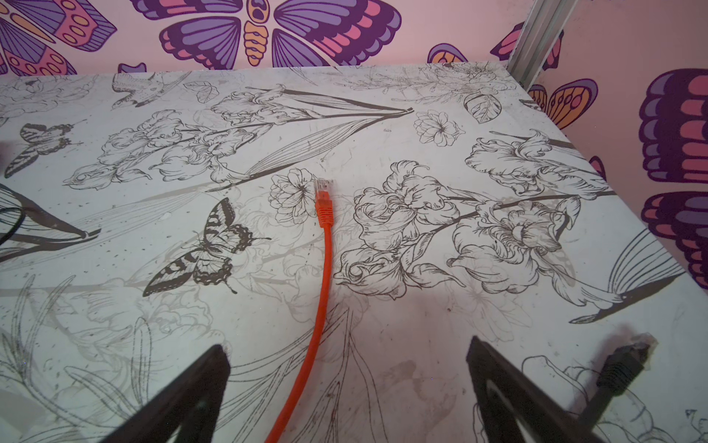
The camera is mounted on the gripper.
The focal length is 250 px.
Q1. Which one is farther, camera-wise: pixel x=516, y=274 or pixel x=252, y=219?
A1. Pixel x=252, y=219 sits farther back.

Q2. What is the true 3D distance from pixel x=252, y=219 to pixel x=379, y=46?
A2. Roughly 0.319m.

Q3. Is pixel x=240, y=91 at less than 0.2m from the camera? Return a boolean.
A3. false

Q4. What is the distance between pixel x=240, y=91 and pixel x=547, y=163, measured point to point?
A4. That's roughly 0.374m.

